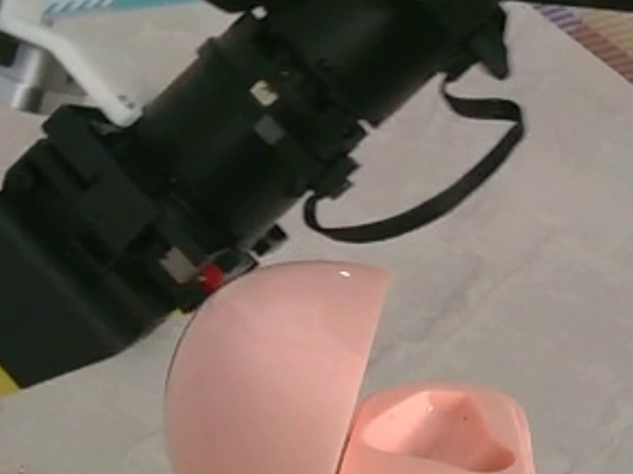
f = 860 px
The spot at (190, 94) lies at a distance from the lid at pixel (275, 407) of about 0.208 m.
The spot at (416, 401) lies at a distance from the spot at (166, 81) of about 0.514 m.
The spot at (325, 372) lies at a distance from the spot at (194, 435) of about 0.012 m.
